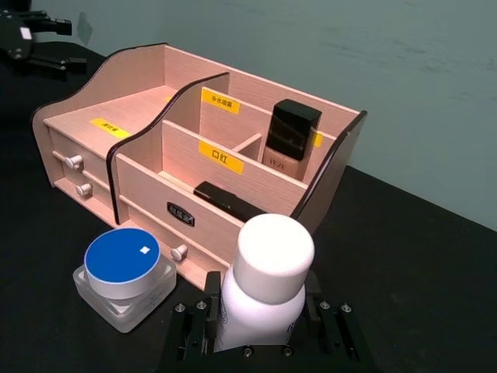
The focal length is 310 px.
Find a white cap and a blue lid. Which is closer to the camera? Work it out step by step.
White cap: at (275, 256), depth ≈ 12.3 cm
Blue lid: at (123, 254), depth ≈ 22.7 cm
Depths: 12.3 < 22.7
Closer: white cap
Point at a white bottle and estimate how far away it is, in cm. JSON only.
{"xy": [262, 289], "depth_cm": 12.4}
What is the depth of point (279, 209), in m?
0.265
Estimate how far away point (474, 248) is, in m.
0.372
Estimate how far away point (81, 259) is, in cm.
27.9
